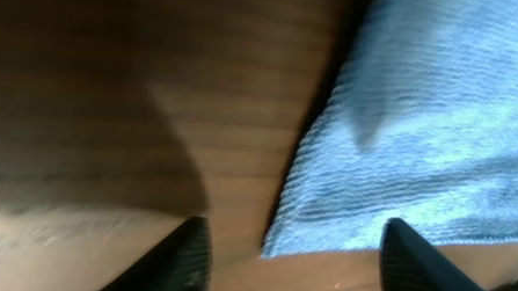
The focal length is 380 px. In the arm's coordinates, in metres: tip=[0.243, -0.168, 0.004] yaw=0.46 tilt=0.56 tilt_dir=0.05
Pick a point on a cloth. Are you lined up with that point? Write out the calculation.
Cloth: pixel (482, 137)
Going straight down, the gripper lands at: (258, 189)
Error right in the image ≈ 0.089 m
Error up in the image ≈ -0.013 m (measured parallel to the ground, though from here the point appears above the landing spot)
Image right, in the arm's axes = (cos(yaw), sin(yaw)) = (cos(0.46), sin(0.46)) = (0.896, 0.444)
Image up, in the arm's axes = (-sin(yaw), cos(yaw)) = (-0.444, 0.896)
Move = error right · image right + error up · image up = 0.089 · (0.896, 0.444) + (-0.013) · (-0.444, 0.896) = (0.086, 0.028) m
Goal = tip + move = (0.243, -0.168) + (0.086, 0.028) = (0.329, -0.140) m
Distance to move = √(0.086² + 0.028²) = 0.090 m
Lined up (within 0.02 m)? 0.090 ≥ 0.02, so no
